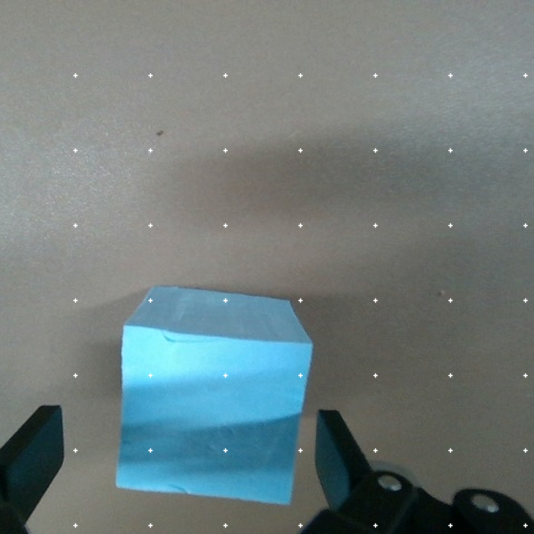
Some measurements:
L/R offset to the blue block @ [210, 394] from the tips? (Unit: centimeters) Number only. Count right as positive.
0.8

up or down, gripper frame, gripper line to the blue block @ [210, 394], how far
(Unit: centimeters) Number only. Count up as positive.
2.8

